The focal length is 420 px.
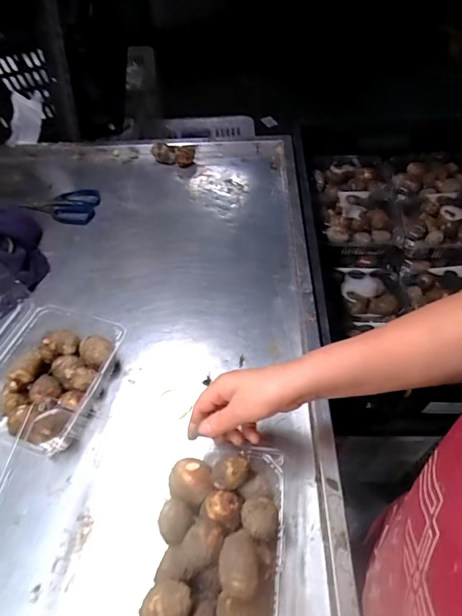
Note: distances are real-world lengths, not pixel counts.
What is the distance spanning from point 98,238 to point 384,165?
0.586 m

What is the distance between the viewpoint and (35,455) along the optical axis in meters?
0.474

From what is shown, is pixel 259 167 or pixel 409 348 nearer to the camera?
pixel 409 348

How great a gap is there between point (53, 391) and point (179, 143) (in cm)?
51.6

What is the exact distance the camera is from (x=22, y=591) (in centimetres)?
40.3

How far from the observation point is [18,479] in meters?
0.462

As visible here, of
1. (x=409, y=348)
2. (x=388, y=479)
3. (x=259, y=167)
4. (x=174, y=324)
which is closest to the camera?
(x=409, y=348)

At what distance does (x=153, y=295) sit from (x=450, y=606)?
501 mm

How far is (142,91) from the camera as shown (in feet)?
4.867

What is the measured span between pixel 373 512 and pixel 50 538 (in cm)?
92.9

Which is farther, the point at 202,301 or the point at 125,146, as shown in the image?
the point at 125,146

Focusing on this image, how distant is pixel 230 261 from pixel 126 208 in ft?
0.687

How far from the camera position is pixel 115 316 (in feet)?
1.945

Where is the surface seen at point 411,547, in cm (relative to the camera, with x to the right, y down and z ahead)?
(10.6, 14.1, 25.1)

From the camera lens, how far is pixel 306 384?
0.390 m

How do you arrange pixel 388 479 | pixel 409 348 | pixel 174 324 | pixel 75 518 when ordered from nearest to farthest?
pixel 409 348 < pixel 75 518 < pixel 174 324 < pixel 388 479

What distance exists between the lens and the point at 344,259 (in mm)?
819

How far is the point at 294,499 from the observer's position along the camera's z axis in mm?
452

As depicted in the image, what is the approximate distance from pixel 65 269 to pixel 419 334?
0.501 m

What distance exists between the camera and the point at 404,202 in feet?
2.678

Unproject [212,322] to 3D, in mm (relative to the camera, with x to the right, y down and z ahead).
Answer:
(-25, 20, 577)

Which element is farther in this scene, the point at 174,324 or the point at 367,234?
the point at 367,234

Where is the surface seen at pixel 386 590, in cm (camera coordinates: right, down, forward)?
(10.2, 18.6, 27.9)
